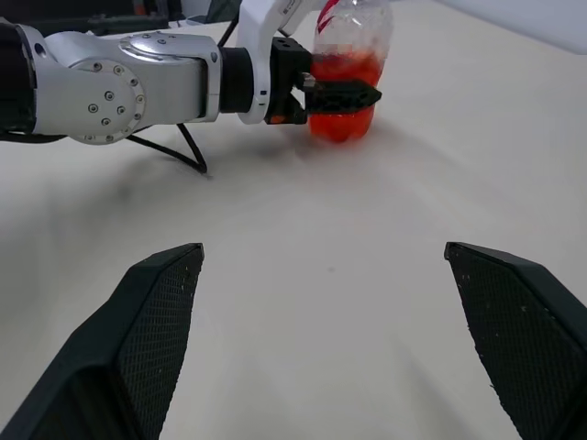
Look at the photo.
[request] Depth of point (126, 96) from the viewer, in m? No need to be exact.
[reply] It's about 0.22 m away.
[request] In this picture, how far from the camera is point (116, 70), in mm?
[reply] I'd say 207 mm.
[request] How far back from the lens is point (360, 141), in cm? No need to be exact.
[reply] Depth: 34 cm.
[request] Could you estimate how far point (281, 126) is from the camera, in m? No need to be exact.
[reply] Approximately 0.35 m.
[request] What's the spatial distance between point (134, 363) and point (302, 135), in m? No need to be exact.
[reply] Estimated: 0.31 m.
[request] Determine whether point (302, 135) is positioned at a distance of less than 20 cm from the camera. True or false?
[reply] false
